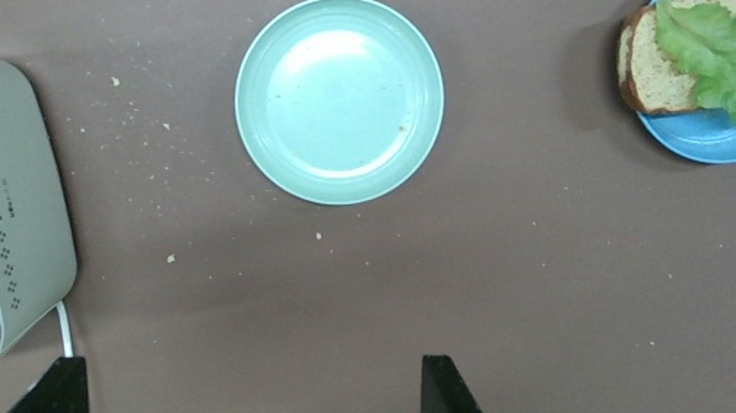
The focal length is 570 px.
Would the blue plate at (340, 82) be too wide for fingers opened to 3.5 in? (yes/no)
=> Yes.
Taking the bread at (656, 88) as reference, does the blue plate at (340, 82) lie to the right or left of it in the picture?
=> Left.
